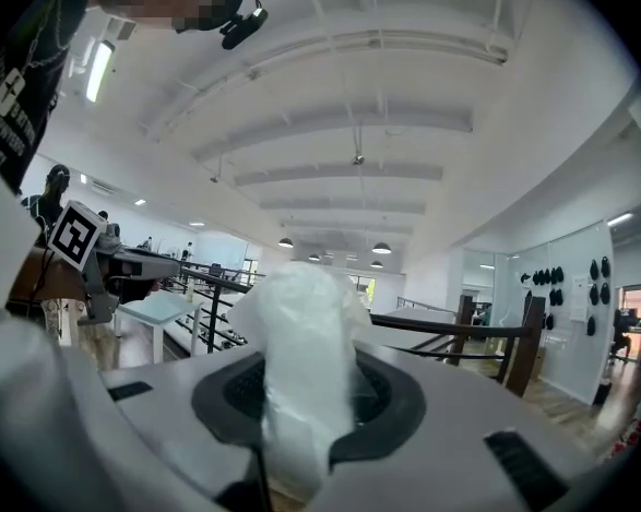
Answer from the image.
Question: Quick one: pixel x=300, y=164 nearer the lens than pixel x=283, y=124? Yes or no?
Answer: No.

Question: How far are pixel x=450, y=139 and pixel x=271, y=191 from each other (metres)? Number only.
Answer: 4.45

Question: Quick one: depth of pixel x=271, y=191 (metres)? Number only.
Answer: 4.59

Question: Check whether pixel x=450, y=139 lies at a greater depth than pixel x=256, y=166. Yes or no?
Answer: No.

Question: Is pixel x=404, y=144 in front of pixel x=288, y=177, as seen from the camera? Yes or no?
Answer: Yes.

